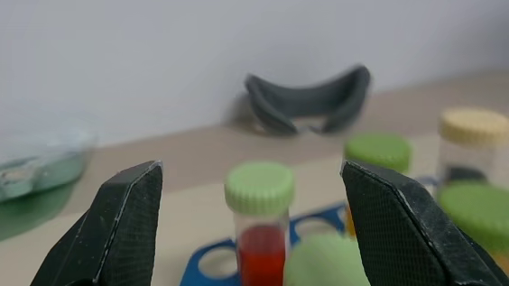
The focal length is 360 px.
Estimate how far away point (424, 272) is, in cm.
6.2
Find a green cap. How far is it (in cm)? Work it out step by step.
Pixel: (259, 188)
Endpoints: (225, 189), (293, 189)
Size in pixels = 293 - 225 = 68 px
True size: about 3.4 cm
Depth = focal length * true size / size in pixels = 360 * 3.4 / 68 = 18.0 cm
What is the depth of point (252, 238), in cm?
18.2
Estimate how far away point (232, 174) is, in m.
0.182
